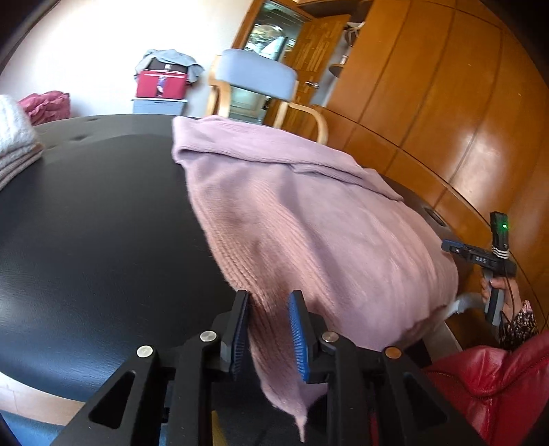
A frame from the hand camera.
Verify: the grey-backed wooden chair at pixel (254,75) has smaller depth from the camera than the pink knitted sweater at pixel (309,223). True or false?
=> false
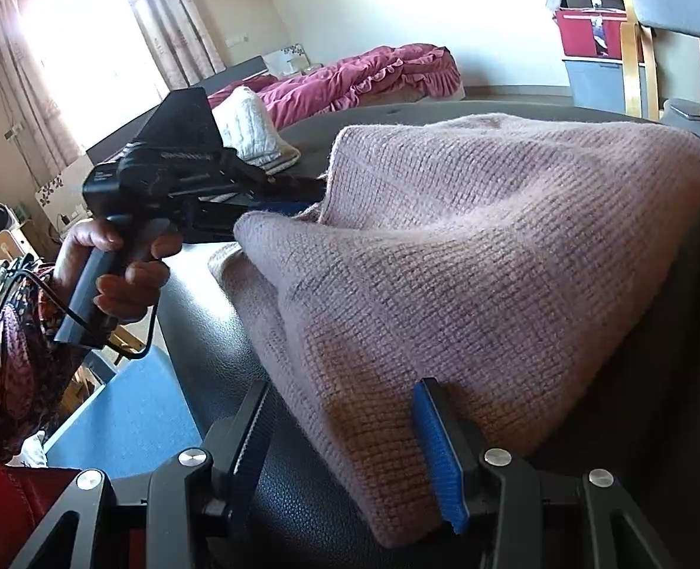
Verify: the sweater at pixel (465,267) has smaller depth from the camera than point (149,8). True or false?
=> true
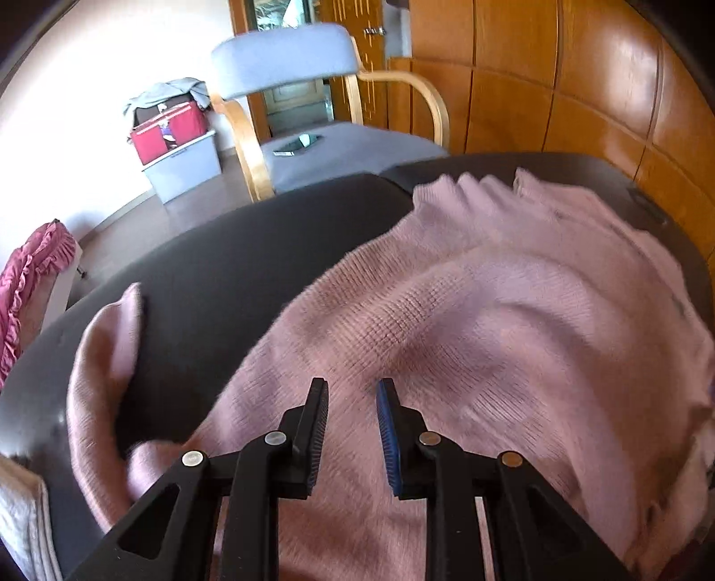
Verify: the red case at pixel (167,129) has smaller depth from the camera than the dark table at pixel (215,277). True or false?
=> false
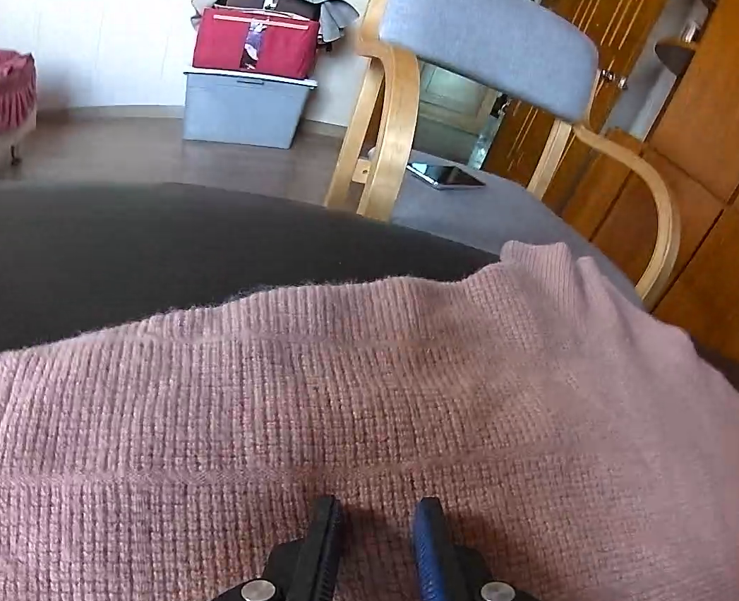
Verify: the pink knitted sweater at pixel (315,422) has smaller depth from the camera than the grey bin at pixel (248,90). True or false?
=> true
